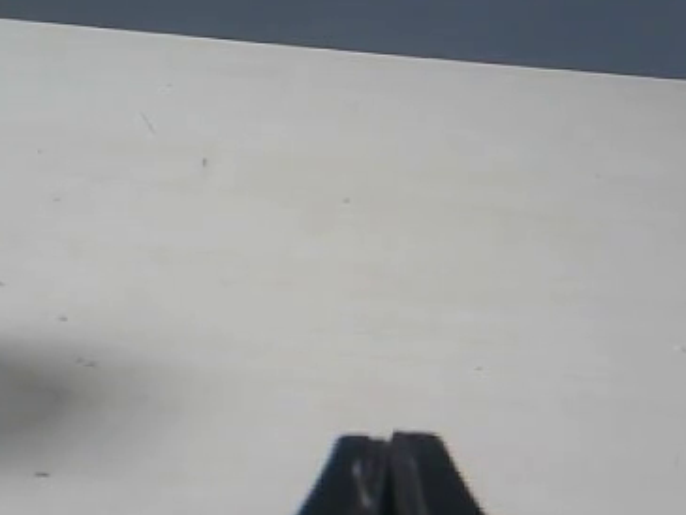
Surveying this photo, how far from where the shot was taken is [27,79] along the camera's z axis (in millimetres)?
592

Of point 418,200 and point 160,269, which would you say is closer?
point 160,269

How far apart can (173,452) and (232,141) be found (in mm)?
244

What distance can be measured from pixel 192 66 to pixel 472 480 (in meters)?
0.38

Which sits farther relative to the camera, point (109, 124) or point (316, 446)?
point (109, 124)

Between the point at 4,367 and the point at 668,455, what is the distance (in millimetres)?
266

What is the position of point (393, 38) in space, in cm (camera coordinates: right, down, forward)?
(5.1, -22.0, 92.6)

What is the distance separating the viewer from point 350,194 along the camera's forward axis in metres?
0.51

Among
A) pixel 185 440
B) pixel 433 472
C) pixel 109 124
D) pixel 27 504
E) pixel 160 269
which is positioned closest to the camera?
pixel 433 472

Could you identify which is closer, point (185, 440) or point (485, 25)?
point (185, 440)

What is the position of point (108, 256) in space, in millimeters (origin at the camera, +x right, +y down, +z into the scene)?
(-111, 0, 446)

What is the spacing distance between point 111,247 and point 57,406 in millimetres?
108

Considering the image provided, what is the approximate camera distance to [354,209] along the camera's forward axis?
1.627 feet

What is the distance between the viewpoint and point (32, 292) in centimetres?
42.1

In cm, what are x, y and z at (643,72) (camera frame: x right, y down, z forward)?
(31.5, -19.4, 95.6)

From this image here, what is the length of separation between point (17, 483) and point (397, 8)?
68.1cm

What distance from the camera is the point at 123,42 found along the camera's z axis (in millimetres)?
652

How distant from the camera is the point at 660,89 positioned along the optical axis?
2.157 ft

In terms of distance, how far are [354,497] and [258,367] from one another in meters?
0.29

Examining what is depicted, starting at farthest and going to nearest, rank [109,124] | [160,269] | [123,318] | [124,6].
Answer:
[124,6] → [109,124] → [160,269] → [123,318]

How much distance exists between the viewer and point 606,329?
0.43 metres

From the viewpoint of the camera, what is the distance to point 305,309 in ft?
1.39

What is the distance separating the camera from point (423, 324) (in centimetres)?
41.9
